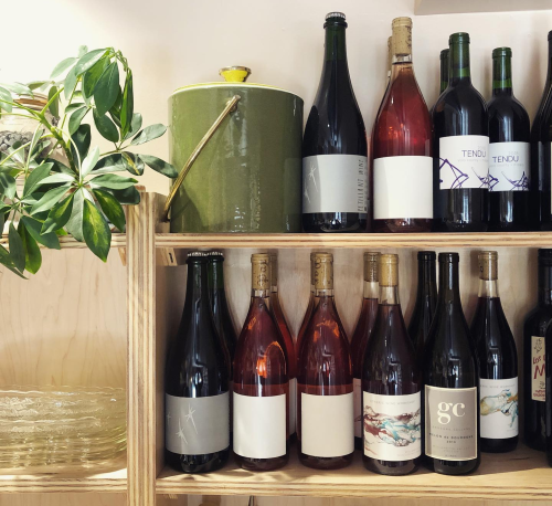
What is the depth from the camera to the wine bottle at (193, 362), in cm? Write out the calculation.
Opposite edges: (198, 254), (198, 472)
Actual size across the line of sight ≈ 38.4 cm
Size in the image = 472 - 254 = 218 px
Focal length ≈ 490 px
Depth = focal length × actual size / size in the image = 490 × 38.4 / 218 = 86.3 cm
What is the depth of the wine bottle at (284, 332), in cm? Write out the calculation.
Opposite edges: (270, 253), (295, 432)
Actual size across the line of sight ≈ 35.5 cm
Size in the image = √((295 - 270)² + (432 - 253)²) = 181 px
Depth = focal length × actual size / size in the image = 490 × 35.5 / 181 = 96.1 cm
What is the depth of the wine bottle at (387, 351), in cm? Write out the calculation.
Opposite edges: (391, 253), (391, 474)
Actual size across the line of sight ≈ 36.7 cm
Size in the image = 474 - 253 = 221 px
Depth = focal length × actual size / size in the image = 490 × 36.7 / 221 = 81.4 cm
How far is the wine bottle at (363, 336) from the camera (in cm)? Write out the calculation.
Opposite edges: (378, 251), (356, 448)
Actual size across the line of sight ≈ 39.6 cm
Size in the image = √((378 - 356)² + (448 - 251)²) = 198 px
Depth = focal length × actual size / size in the image = 490 × 39.6 / 198 = 98.0 cm
